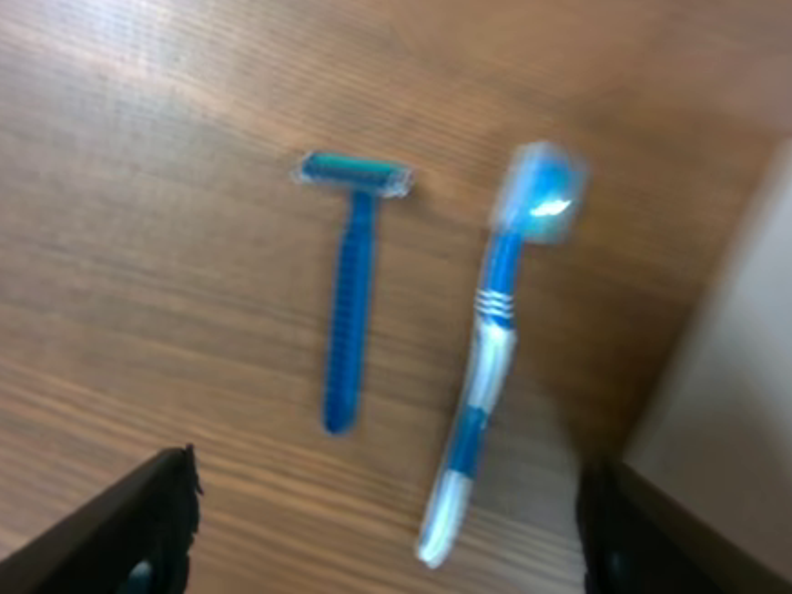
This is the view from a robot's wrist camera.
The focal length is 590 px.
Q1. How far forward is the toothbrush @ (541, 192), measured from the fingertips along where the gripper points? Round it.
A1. The axial distance from the jaws to the toothbrush @ (541, 192) is 15 centimetres.

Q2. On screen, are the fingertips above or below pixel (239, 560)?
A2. In the picture, the fingertips are above pixel (239, 560).

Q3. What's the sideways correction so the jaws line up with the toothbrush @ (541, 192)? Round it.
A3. The sideways correction needed to align the end effector with the toothbrush @ (541, 192) is 6 centimetres to the right.

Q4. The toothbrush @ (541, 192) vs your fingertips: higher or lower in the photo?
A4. In the photo, the toothbrush @ (541, 192) appears higher than the fingertips.

